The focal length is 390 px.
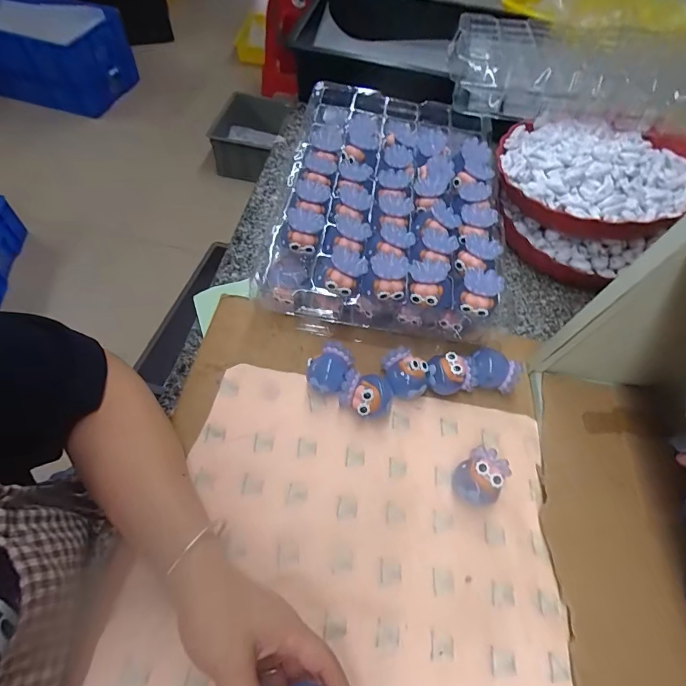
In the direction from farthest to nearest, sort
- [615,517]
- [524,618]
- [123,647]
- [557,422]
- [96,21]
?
[96,21] → [557,422] → [615,517] → [524,618] → [123,647]

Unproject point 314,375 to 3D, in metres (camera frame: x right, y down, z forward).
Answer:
(-0.027, 0.031, 0.376)

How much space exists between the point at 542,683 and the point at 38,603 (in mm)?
354

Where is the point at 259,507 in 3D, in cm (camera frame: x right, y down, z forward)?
(-7.2, 14.3, 33.8)

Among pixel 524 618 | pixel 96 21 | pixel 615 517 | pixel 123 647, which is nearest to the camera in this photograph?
pixel 123 647

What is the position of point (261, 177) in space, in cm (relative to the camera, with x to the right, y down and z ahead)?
(-11.8, -23.9, 56.4)

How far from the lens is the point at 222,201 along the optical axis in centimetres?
174.7

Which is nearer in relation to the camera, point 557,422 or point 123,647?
point 123,647

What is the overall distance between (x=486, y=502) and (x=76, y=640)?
32.6 centimetres

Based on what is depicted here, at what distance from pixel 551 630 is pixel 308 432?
0.254 m

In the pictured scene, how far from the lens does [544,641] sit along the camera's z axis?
30.6cm

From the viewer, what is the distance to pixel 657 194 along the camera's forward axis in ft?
1.414

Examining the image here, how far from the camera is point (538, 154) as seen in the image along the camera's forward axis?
46.7cm

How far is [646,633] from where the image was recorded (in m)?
0.307

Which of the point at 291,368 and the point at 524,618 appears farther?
the point at 291,368

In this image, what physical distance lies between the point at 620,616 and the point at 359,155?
1.649 ft

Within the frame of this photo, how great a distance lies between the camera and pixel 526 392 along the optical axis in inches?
16.46

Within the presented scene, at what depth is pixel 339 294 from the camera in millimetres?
379

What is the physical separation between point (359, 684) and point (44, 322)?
36.3cm

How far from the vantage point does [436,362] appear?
395 millimetres

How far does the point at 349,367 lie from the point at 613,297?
9.26 inches

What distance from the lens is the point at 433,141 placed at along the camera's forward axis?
1.633 feet

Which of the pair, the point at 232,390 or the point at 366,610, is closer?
the point at 366,610
